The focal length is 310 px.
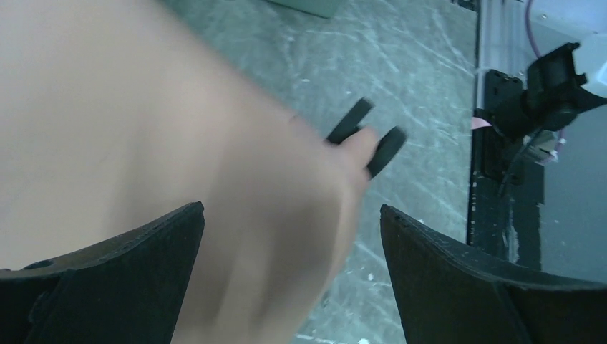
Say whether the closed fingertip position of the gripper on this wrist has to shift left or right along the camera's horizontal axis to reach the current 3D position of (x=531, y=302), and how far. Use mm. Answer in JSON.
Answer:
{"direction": "right", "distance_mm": 45}

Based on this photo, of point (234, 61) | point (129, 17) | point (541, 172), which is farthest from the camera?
point (541, 172)

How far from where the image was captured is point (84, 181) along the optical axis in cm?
15.1

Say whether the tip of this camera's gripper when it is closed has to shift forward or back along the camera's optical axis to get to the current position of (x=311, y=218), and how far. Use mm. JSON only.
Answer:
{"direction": "forward", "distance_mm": 23}

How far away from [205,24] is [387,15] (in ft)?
1.004

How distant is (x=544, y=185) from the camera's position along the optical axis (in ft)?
1.608

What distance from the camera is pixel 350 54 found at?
19.34 inches

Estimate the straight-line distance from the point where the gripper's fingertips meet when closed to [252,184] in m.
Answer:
0.031

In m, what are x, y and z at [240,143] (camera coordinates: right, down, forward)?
(-0.035, -0.017, 0.175)

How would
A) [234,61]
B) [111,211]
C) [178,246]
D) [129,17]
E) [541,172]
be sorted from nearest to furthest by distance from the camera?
[178,246] < [111,211] < [129,17] < [234,61] < [541,172]

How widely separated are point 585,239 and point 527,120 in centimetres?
21.8

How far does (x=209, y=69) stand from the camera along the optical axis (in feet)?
0.609

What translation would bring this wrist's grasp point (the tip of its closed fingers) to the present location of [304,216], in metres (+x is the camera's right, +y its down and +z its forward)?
(0.007, 0.006, 0.022)

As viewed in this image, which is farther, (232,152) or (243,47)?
(243,47)

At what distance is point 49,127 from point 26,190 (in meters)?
0.033

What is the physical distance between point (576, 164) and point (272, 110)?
0.580 meters

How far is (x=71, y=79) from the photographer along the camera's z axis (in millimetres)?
163

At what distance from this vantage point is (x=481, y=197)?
463 mm

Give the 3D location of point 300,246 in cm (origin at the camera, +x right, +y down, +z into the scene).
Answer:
(-0.1, 4.0, 16.8)

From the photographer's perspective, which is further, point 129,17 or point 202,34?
point 202,34

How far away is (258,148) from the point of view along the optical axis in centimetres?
17.6

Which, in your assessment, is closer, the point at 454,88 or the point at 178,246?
the point at 178,246

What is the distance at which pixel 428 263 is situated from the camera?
93 mm

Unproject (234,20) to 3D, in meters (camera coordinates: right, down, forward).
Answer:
(-0.104, -0.234, 0.469)

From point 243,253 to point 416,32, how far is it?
1.721 ft

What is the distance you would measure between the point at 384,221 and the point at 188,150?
10.8 centimetres

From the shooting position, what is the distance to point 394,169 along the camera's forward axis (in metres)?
0.449
